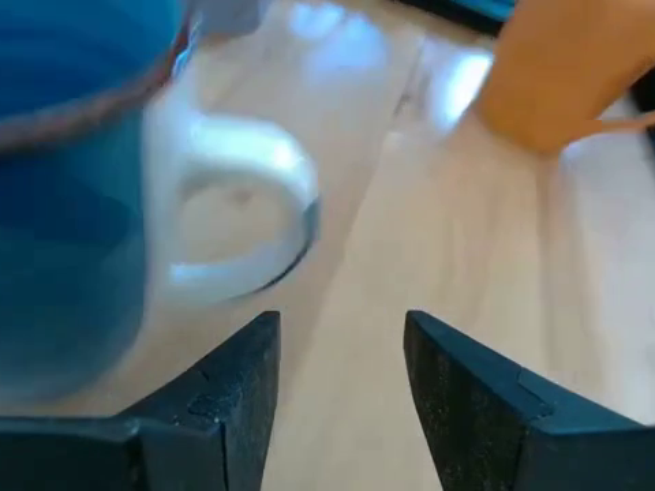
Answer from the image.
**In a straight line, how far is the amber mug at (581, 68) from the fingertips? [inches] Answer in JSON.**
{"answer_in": 9.0}

